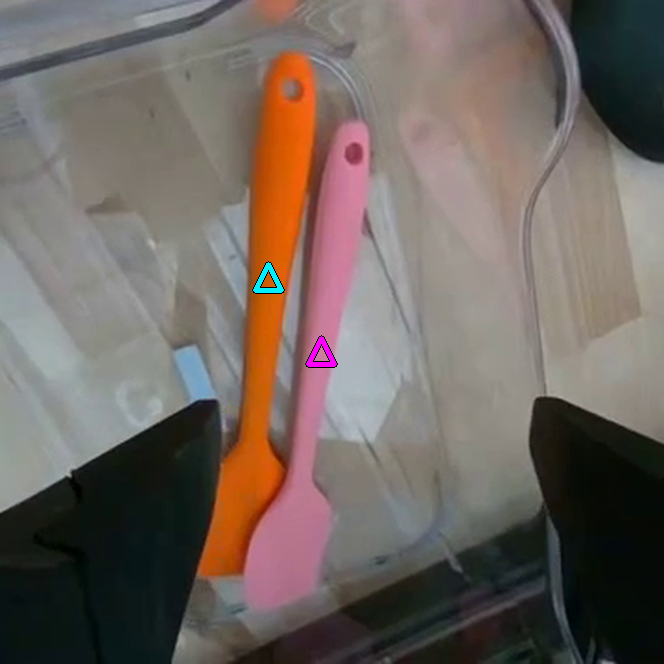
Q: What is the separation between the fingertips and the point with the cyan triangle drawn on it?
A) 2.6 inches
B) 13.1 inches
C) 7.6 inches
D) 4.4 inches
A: D
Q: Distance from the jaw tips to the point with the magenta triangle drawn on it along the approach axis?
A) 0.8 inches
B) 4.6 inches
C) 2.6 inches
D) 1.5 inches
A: B
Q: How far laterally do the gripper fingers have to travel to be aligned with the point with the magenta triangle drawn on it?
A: left by 0.6 inches
